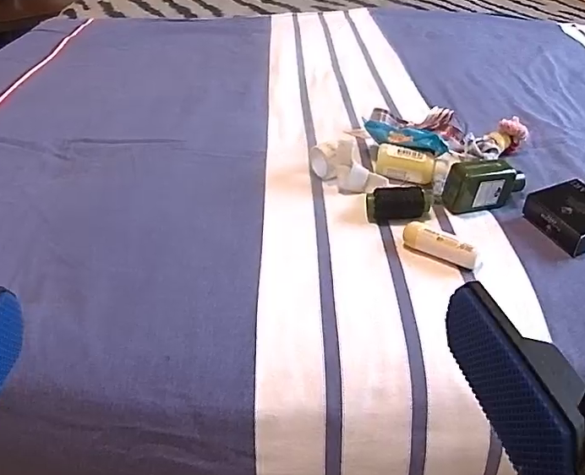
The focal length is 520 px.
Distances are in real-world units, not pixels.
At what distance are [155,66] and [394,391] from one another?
0.621 m

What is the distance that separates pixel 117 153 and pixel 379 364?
35.8cm

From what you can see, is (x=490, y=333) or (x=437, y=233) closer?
(x=490, y=333)

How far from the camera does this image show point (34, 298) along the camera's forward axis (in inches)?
13.97

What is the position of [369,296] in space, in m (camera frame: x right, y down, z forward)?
(0.054, 0.042, 0.366)

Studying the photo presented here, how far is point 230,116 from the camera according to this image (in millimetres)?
604

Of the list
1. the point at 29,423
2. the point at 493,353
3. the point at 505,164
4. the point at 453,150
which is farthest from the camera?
the point at 453,150

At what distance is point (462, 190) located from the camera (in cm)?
42.4

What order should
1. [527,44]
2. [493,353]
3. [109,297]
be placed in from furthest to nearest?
[527,44]
[109,297]
[493,353]

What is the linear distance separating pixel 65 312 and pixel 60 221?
116mm

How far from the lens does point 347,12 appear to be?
0.985 metres

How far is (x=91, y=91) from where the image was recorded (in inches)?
26.05

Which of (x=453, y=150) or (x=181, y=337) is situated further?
(x=453, y=150)

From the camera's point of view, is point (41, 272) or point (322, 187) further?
point (322, 187)

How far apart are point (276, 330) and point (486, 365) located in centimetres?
25.0

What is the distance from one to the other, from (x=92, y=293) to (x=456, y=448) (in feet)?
0.901

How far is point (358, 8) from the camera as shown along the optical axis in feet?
3.397

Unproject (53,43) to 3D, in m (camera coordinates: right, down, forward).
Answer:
(-0.437, -0.345, 0.831)

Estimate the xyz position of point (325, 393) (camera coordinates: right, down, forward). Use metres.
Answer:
(0.022, 0.097, 0.312)

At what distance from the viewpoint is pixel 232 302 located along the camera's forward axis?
14.33 inches

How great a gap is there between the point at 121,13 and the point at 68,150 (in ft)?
2.182

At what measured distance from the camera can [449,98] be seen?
638 millimetres

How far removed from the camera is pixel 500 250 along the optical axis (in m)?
0.394
